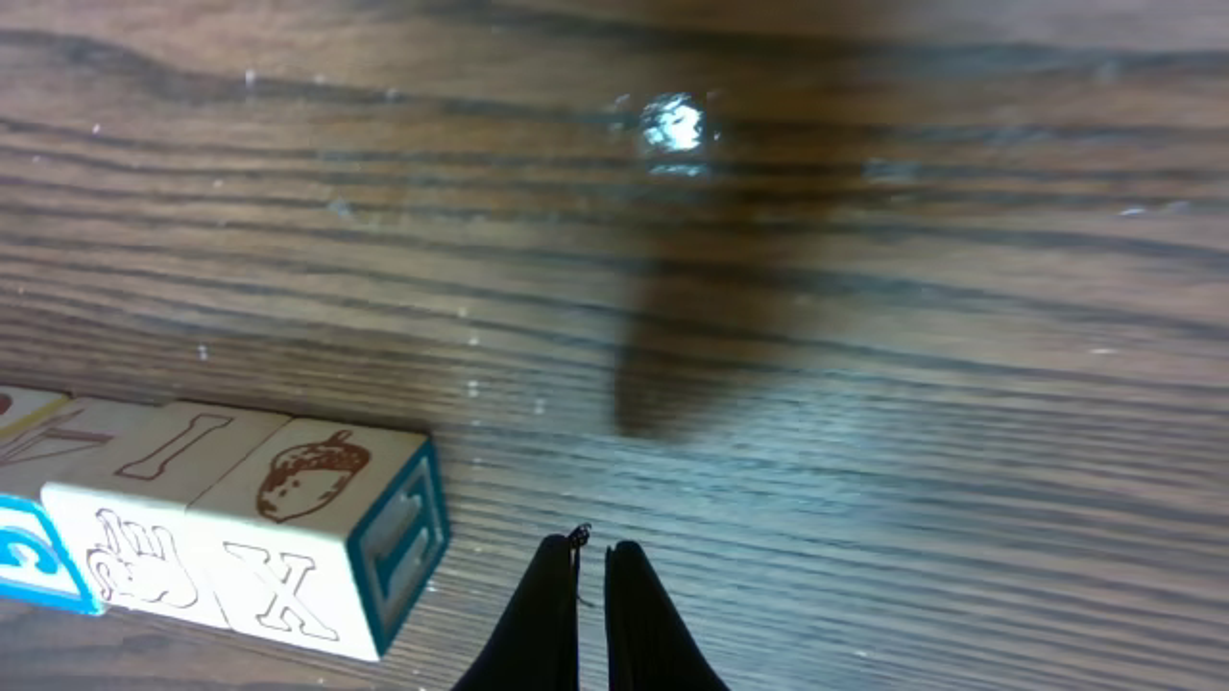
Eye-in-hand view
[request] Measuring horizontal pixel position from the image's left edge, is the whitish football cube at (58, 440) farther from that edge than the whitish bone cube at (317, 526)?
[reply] no
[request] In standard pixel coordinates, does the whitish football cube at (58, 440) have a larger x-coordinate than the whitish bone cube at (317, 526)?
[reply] no
